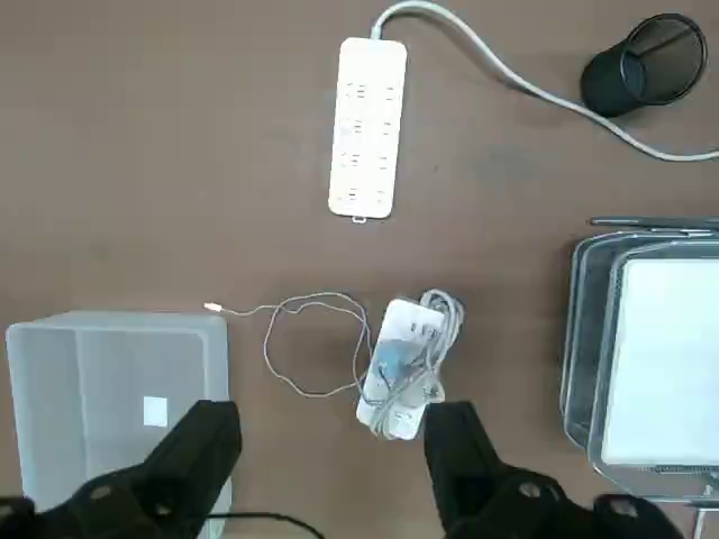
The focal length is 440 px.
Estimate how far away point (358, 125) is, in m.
0.536
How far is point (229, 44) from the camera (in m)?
0.541
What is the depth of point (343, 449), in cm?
63.6
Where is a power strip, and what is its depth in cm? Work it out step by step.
Location: (373, 64)
Endpoints: (333, 128), (399, 133)
Apparent span = √((399 − 333)² + (133 − 128)²) = 66 px
Real span ≈ 8.2 cm
Depth = focal length × real span / apparent span = 440 × 8.2 / 66 = 54.7 cm
